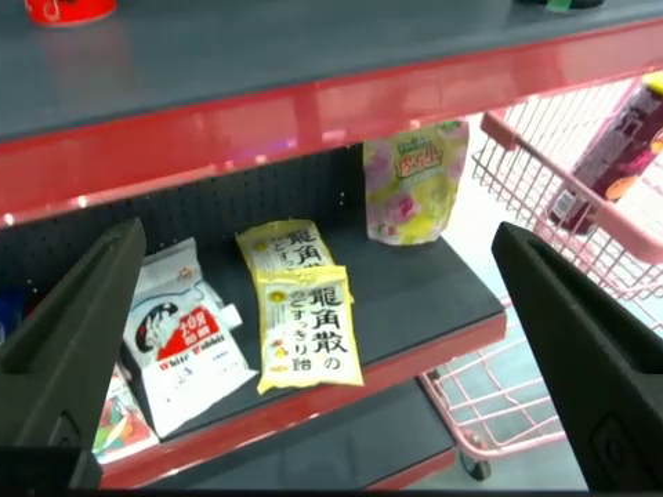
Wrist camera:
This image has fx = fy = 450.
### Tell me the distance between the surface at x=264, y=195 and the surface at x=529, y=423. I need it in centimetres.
82.1 centimetres

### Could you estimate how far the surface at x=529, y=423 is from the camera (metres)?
1.069 metres

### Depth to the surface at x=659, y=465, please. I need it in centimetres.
7.5 centimetres

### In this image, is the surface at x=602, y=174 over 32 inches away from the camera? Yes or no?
no

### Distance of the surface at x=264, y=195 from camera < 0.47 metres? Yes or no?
no

